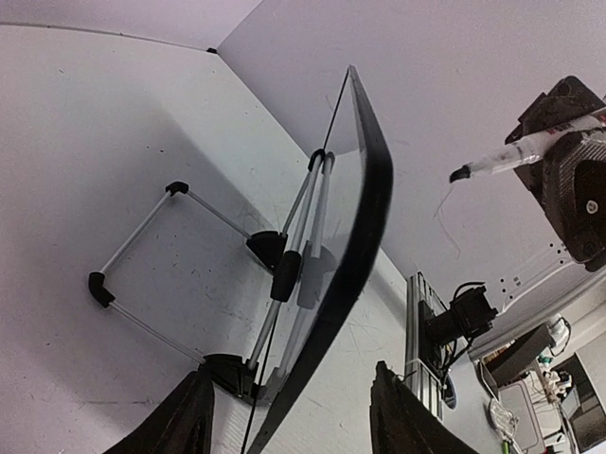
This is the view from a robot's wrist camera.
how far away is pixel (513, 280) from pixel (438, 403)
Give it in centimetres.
Roughly 25.3 centimetres.
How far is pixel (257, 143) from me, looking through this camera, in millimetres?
Roughly 544 millimetres.
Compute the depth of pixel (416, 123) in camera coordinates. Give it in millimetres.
Roughly 648 millimetres.
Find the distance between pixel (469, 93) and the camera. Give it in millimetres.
Roughly 591 millimetres.
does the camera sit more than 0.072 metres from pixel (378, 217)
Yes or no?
No.
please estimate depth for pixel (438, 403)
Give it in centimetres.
Roughly 45.1 centimetres.
